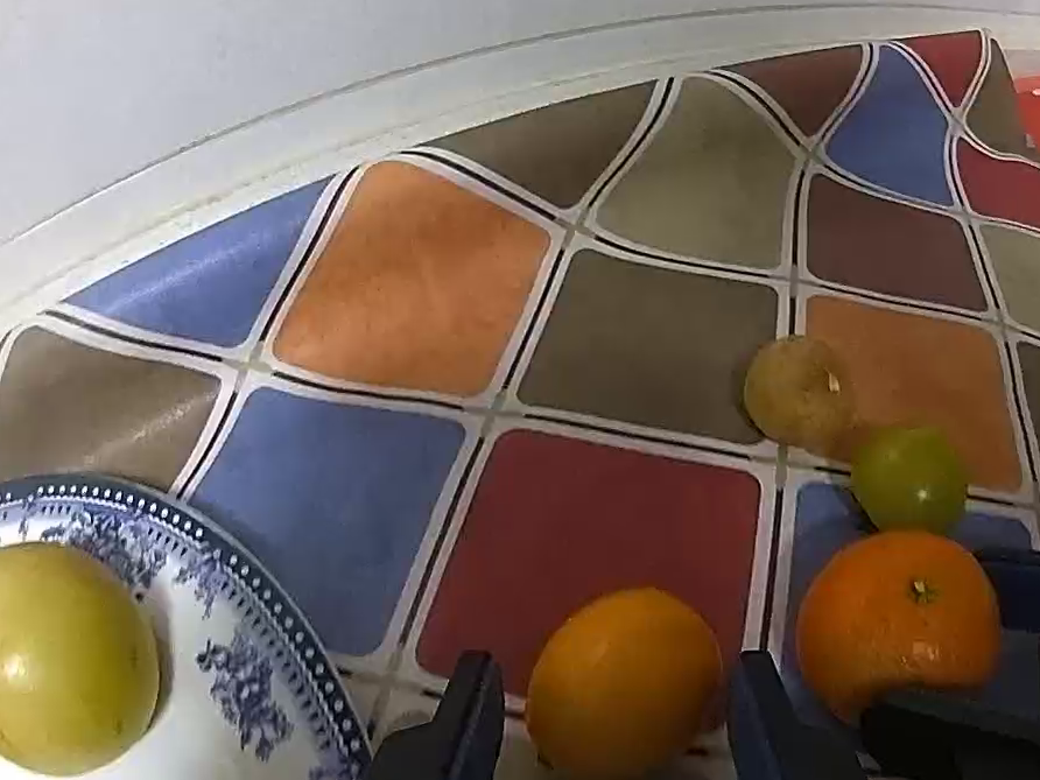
Operator: Suppose an object were set at the exact midpoint of the brownish-yellow fruit at pixel column 800, row 390 and the big yellow-green fruit at pixel column 48, row 658. Would it show up right of the brownish-yellow fruit at pixel column 800, row 390 in the image?
Robot: no
Operator: To touch the big yellow-green fruit at pixel column 48, row 658 and then the deeper orange mandarin at pixel column 899, row 617, should the gripper travel to the left or right?
Robot: right
Operator: To have a horizontal scan of the image reach the brownish-yellow fruit at pixel column 800, row 390 only after the yellower orange at pixel column 625, row 681, should it begin at the right or left edge?
Robot: left
